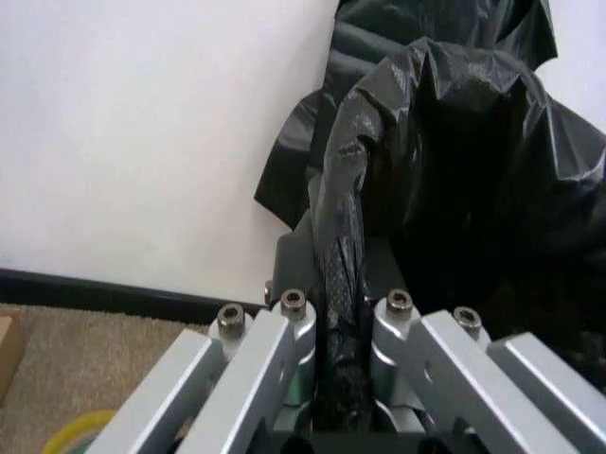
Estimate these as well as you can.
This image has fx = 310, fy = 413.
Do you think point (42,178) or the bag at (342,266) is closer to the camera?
bag at (342,266)

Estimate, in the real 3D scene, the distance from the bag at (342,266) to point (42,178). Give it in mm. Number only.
446

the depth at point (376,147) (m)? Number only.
0.12

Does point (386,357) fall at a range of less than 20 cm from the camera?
Yes

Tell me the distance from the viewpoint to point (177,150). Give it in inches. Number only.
16

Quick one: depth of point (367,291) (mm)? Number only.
96

